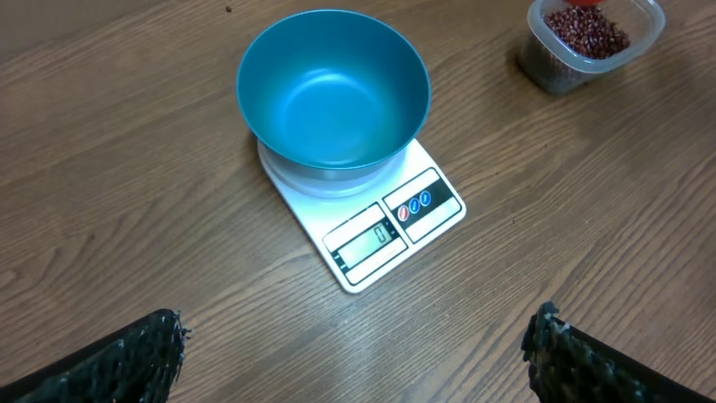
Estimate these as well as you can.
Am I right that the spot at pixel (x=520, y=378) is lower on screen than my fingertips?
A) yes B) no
A) yes
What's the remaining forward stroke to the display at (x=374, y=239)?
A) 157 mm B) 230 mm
B) 230 mm
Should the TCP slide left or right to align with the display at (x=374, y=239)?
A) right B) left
A) right
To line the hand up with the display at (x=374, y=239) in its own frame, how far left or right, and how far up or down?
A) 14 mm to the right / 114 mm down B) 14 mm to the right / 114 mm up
A) 14 mm to the right / 114 mm down
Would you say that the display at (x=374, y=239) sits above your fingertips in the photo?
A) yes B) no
A) yes
